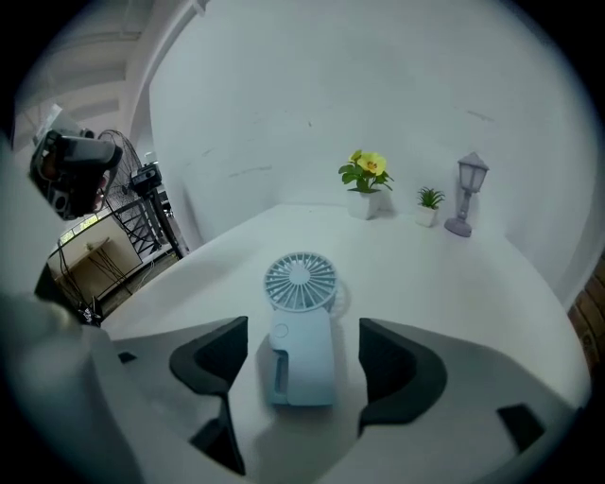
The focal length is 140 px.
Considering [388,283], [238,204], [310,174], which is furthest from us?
[238,204]

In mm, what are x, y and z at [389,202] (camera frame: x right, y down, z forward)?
(244, -118, 358)

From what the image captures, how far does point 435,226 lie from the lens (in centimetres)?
27.0

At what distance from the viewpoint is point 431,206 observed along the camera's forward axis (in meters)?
0.255

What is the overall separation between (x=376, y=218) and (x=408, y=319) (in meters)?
0.267

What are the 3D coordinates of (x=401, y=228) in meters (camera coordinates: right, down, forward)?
(0.219, -0.036, 0.282)

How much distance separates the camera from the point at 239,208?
2.138ft

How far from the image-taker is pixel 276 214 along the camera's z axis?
16.95 inches

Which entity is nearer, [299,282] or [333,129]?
[299,282]

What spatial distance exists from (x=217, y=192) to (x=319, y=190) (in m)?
0.564

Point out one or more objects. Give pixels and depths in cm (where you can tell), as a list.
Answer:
- yellow flower pot (365,179): 26.6 cm
- handheld fan (300,317)

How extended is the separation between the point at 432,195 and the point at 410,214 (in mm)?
92

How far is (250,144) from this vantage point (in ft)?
1.492

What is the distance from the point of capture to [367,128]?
28.9cm

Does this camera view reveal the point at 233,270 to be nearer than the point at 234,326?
No

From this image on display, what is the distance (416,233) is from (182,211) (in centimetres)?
149.7

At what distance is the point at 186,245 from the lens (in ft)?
4.457

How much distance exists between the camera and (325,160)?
0.384 meters
